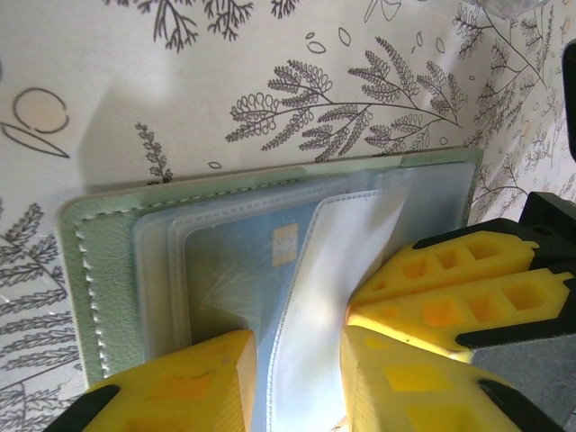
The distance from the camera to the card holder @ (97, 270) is 70 mm.
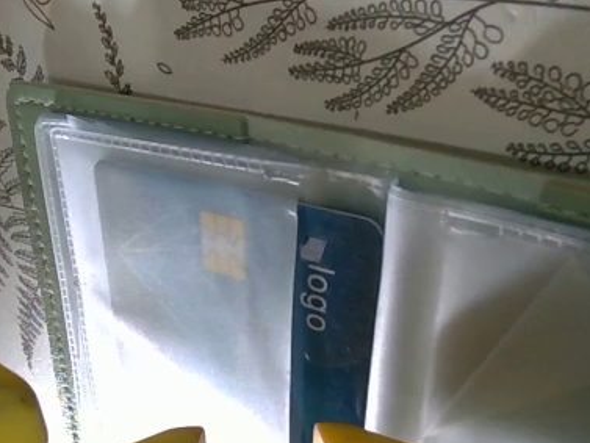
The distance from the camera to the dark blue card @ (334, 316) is 95 mm.
